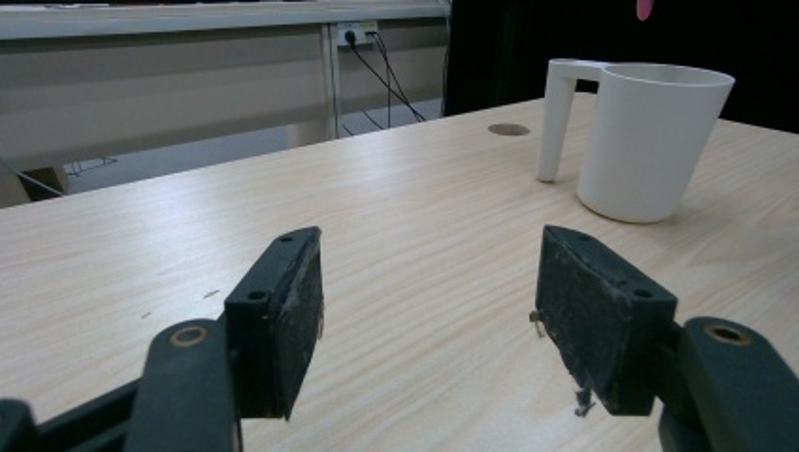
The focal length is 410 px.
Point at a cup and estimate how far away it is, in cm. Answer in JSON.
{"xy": [649, 142], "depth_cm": 25.8}
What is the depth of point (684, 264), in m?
0.251
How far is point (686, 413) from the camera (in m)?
0.062
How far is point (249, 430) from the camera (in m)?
0.159
